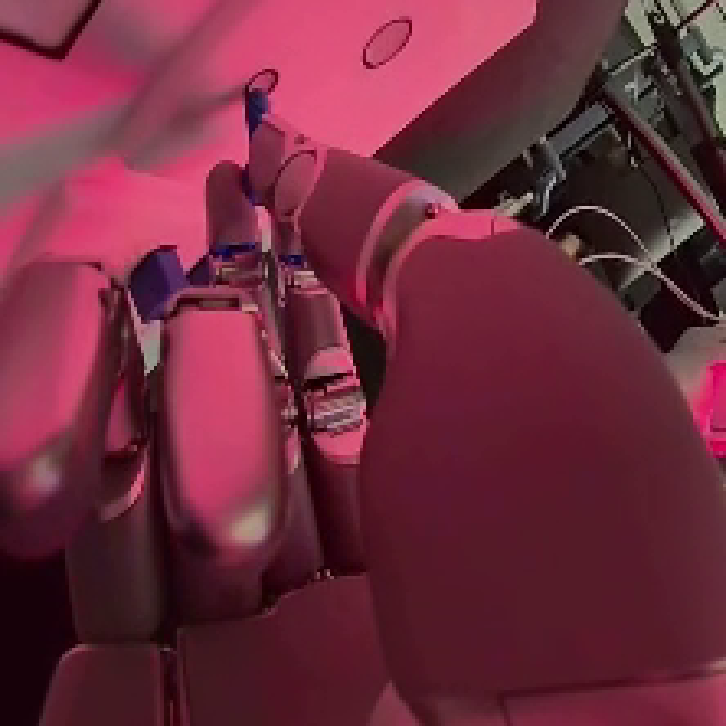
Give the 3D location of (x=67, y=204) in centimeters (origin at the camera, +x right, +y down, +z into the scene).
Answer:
(-9.5, -3.8, 11.9)

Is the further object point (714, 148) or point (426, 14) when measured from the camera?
point (714, 148)

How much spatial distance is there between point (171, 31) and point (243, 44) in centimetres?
2.4

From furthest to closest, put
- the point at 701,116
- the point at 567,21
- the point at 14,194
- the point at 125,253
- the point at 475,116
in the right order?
the point at 701,116 > the point at 475,116 > the point at 567,21 > the point at 125,253 > the point at 14,194

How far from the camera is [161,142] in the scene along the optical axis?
126mm

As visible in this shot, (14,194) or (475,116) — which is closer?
(14,194)

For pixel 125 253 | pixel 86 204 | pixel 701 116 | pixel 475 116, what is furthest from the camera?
pixel 701 116

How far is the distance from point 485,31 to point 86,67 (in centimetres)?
19.1

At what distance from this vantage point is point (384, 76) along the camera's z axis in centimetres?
17.5

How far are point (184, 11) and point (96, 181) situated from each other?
0.184ft

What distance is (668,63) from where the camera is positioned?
0.527 meters

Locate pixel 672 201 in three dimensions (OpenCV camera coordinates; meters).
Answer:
(1.044, -0.425, 1.218)

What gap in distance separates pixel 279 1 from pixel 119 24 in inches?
1.75

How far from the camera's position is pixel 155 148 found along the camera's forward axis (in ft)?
0.415

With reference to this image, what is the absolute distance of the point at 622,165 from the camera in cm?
136.1

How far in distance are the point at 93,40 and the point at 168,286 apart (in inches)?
3.90

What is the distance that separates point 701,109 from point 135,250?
30.08 inches

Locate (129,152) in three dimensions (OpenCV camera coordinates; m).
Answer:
(-0.073, -0.050, 0.120)

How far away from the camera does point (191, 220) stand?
179 millimetres

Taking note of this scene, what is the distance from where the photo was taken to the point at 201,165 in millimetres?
150

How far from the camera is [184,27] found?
9.3 cm

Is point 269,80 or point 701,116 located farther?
point 701,116

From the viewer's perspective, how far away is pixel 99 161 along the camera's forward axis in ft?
0.376
